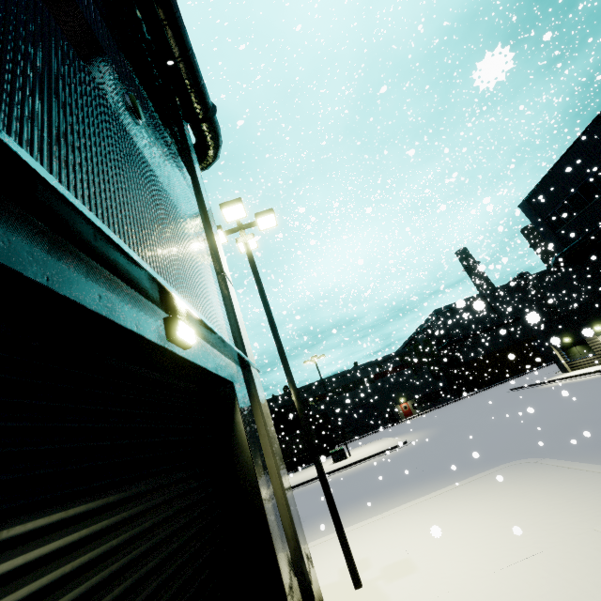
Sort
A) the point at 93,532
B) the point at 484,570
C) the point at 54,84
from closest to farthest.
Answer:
the point at 93,532
the point at 54,84
the point at 484,570

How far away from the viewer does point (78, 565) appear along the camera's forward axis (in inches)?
70.1

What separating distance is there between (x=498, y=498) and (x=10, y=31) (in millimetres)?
11878

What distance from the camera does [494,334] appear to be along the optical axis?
5575cm

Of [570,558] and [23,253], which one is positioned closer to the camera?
[23,253]

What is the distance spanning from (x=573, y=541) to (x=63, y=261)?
27.3 feet

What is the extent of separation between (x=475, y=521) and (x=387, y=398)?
47.9 metres

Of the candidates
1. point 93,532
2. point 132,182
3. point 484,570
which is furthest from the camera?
point 484,570

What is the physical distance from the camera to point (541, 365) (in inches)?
2089

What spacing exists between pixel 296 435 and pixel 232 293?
111ft

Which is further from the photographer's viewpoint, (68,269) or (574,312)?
(574,312)

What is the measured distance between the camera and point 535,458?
9641 millimetres

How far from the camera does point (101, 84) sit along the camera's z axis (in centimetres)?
407

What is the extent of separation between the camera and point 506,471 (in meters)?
9.55

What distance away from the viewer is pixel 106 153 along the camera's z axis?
3.43 metres

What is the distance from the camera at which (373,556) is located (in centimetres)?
734

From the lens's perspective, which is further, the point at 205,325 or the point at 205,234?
the point at 205,234

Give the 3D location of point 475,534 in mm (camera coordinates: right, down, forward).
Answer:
(3816, 5105, 6547)

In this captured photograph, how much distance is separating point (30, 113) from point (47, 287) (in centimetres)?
149

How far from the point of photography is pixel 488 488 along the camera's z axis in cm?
877

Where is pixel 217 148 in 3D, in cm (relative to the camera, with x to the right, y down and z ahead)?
(-309, -565, 1119)

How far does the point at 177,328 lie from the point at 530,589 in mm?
6363

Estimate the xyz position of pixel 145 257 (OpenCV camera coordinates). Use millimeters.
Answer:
(-1802, -495, 3484)
